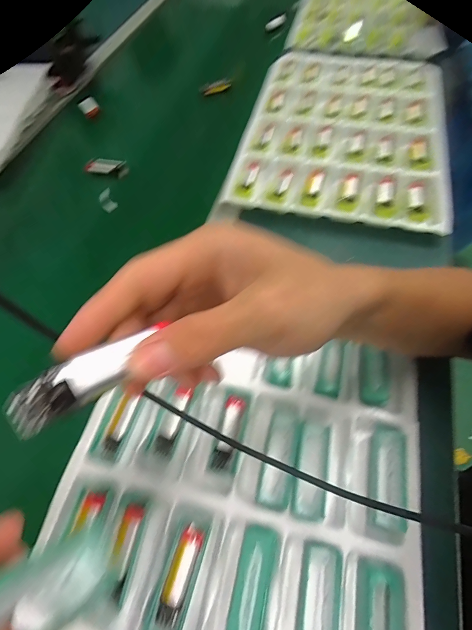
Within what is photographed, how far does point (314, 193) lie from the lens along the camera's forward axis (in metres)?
0.473

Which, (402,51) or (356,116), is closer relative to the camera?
(356,116)

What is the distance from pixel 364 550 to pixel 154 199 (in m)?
0.554

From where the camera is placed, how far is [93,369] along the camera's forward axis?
5.01 inches

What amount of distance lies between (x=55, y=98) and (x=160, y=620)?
837 mm

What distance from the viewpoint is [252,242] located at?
14.7cm

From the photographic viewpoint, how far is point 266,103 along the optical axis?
60.0 centimetres

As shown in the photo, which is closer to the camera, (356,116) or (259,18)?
(356,116)

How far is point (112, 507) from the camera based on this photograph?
29.9 cm

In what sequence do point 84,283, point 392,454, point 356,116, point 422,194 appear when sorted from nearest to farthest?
point 392,454, point 422,194, point 356,116, point 84,283

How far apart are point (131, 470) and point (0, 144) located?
1.893 ft

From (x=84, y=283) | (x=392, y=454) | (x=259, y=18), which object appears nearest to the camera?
(x=392, y=454)

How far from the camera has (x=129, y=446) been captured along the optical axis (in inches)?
12.78

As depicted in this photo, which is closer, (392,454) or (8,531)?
(8,531)

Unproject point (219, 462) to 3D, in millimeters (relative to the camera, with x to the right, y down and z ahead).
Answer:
(-16, 141, 316)

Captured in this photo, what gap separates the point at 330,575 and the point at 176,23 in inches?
59.87

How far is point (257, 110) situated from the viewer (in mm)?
577

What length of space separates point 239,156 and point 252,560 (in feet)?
1.720

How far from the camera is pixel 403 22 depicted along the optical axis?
2.139 feet

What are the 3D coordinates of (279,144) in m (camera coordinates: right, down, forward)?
(0.070, -0.276, 0.536)

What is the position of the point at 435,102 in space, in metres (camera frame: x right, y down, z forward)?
(0.356, -0.379, 0.592)

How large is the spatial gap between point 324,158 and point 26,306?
0.600 metres

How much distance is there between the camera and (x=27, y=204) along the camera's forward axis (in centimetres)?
60.4
